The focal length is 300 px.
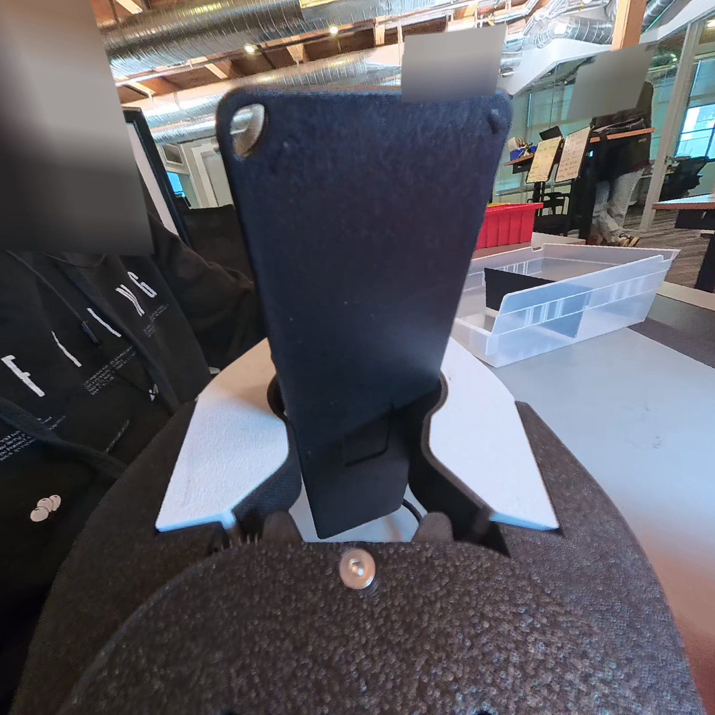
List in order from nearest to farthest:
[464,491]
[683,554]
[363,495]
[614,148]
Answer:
[464,491] → [363,495] → [683,554] → [614,148]

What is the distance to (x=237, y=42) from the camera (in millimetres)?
3005

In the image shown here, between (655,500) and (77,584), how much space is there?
12.04 inches

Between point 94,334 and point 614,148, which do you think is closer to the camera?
point 94,334

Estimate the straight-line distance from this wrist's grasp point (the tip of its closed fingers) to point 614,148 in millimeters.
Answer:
3808

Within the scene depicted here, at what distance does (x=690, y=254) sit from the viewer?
3.166 m

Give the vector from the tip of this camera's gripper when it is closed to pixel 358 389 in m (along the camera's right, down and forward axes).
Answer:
(0.001, 0.017, -0.064)

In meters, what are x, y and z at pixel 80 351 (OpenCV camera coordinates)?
(-0.235, -0.005, 0.255)

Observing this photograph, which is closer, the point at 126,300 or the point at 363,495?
the point at 363,495

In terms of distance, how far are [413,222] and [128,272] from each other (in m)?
0.383

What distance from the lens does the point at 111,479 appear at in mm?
241

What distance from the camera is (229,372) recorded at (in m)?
0.102

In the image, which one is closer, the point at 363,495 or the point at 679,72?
the point at 363,495

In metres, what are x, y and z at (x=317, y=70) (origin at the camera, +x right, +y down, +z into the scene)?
(-0.562, -4.075, 4.254)

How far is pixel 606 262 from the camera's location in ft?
1.586

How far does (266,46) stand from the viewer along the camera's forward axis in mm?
3680

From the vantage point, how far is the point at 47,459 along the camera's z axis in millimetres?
210

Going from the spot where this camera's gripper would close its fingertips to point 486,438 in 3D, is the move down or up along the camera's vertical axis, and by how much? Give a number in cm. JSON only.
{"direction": "down", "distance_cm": 2.9}

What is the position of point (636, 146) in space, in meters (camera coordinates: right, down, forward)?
(2.438, -1.845, 2.624)

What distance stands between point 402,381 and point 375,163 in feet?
0.172

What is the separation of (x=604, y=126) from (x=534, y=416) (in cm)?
376.8

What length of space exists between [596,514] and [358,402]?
2.23 inches

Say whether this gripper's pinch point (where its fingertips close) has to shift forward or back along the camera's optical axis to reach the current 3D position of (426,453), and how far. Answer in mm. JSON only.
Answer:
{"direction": "back", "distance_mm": 72}

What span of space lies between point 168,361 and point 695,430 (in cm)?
51.8

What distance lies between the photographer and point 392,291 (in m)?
0.065

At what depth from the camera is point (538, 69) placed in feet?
14.629

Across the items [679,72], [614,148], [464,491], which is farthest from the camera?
[679,72]
